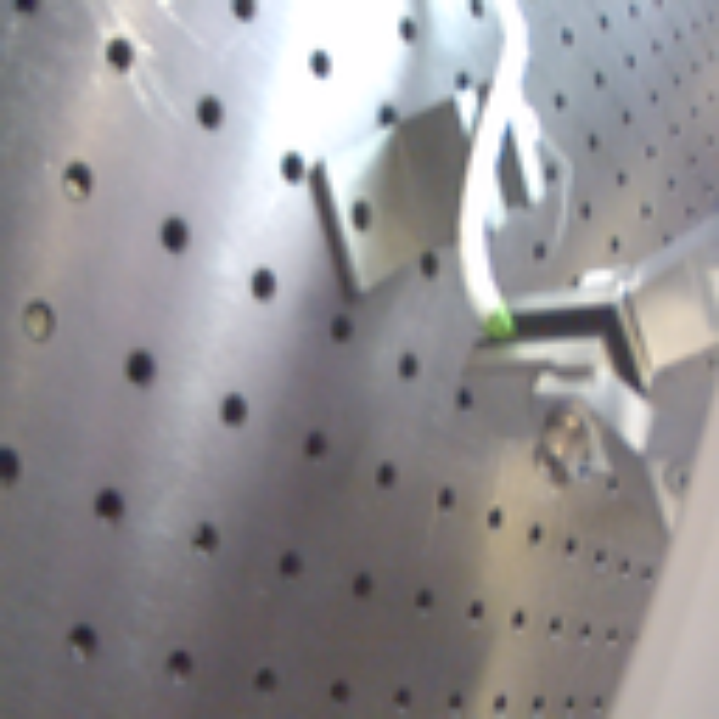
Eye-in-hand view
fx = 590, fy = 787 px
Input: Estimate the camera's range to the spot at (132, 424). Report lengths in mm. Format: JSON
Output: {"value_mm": 127}
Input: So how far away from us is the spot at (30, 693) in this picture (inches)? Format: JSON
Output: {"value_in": 4.4}
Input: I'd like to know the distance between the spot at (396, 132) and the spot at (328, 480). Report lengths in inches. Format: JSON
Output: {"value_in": 3.0}
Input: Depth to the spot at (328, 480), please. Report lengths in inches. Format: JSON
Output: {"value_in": 6.2}
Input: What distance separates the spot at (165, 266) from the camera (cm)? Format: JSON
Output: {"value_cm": 13.1}
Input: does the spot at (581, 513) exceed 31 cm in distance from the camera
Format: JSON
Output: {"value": false}
